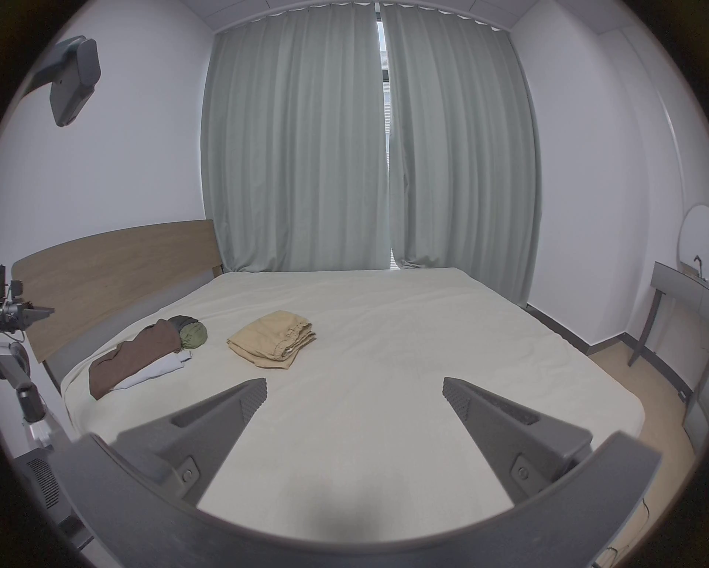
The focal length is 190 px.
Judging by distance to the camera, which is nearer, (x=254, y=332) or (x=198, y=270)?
(x=254, y=332)

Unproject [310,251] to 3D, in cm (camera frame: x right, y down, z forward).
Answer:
(-33.9, -26.5, 147.2)

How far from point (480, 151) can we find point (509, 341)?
4.629 feet

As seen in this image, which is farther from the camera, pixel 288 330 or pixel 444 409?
pixel 288 330

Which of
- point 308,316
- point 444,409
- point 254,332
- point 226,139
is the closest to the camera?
point 444,409

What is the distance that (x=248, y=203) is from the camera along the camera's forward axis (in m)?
1.324

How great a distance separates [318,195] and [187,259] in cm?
105.5

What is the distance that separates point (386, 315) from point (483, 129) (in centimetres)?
157.1

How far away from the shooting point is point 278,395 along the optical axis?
39.3 centimetres

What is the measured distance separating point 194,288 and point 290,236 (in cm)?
82.4

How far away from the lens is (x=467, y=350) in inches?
20.25

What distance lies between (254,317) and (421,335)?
26.23 inches

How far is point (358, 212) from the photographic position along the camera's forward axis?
4.422 ft

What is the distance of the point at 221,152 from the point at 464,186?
75.35 inches

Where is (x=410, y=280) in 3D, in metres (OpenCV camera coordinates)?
(0.353, -0.029, 1.170)

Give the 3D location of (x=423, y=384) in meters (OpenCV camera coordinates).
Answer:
(0.165, 0.235, 0.407)

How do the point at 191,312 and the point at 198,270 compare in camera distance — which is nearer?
the point at 191,312

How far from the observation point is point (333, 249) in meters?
1.457

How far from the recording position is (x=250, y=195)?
1.287m

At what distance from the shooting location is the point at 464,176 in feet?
3.868

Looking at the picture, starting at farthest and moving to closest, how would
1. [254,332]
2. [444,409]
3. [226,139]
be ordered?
[226,139] > [254,332] > [444,409]

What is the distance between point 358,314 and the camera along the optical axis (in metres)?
0.768

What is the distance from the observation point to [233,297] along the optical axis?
0.968 meters
